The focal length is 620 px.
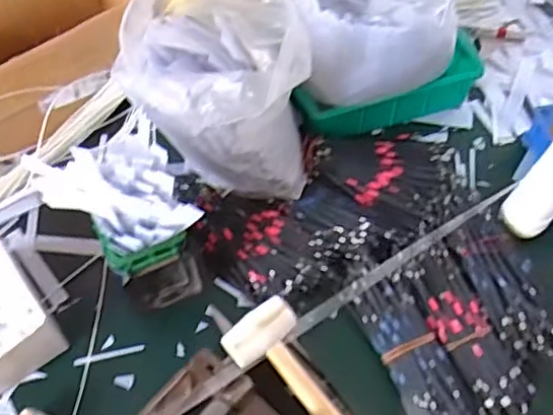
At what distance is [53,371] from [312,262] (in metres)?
0.33

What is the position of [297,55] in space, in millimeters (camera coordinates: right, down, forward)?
(21, -158, 645)

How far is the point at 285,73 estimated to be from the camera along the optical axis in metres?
0.64

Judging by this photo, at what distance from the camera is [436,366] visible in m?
0.67

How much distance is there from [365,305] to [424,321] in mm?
66

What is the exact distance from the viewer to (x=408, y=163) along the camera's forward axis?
83.3 centimetres

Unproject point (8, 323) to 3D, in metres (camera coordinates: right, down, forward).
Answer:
(-0.311, 0.135, 0.693)

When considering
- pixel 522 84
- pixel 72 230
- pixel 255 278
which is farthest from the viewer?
pixel 522 84

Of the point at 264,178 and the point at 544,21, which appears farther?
the point at 544,21

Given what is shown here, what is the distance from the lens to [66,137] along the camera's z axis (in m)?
0.83

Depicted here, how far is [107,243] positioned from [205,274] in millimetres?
151

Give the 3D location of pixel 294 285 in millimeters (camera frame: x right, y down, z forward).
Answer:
(21, 93, 736)

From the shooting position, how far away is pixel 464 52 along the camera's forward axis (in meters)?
0.86

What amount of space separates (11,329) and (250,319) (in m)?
0.28

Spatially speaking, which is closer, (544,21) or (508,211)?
(508,211)

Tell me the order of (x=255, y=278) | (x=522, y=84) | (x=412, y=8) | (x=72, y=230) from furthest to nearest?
1. (x=522, y=84)
2. (x=72, y=230)
3. (x=255, y=278)
4. (x=412, y=8)

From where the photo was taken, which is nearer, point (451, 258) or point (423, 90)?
point (451, 258)

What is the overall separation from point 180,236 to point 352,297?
22.0 centimetres

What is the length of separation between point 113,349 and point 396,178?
412mm

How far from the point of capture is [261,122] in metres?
0.69

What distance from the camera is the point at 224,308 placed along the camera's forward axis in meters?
0.74

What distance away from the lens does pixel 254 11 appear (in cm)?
70.9

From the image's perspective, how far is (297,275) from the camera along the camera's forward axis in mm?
738
